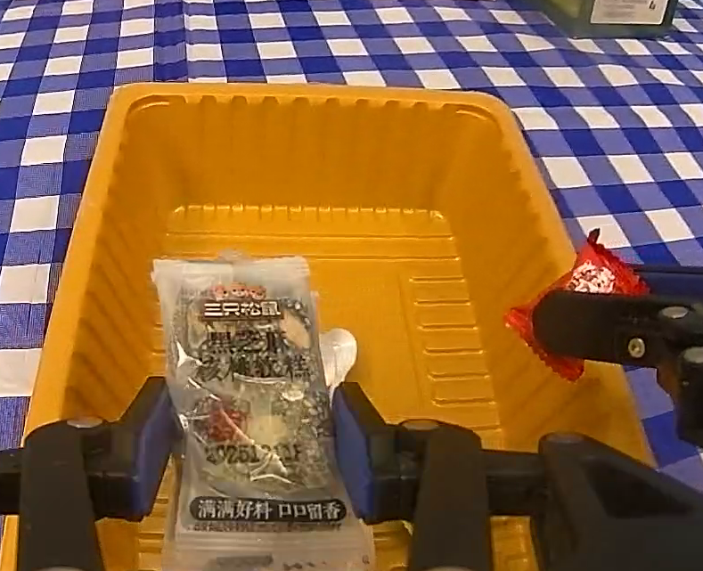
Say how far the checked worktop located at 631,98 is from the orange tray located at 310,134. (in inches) 11.8 inches
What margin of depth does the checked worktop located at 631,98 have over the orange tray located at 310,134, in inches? 5.8 inches
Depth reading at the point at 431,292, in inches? 13.5 inches
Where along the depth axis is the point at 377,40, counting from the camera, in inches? 20.1 inches
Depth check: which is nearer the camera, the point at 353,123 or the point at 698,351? The point at 698,351
